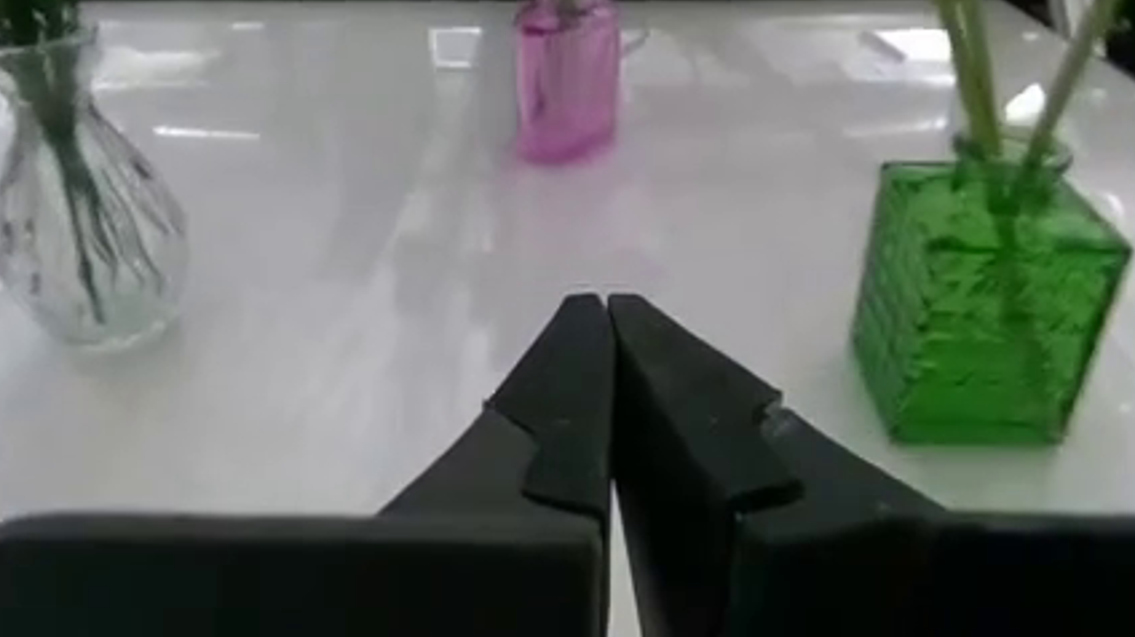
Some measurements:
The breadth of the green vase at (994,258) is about 2.8 inches.
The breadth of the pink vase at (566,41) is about 2.0 inches.
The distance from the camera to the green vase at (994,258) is 9.1 inches.
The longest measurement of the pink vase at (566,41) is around 2.9 inches.
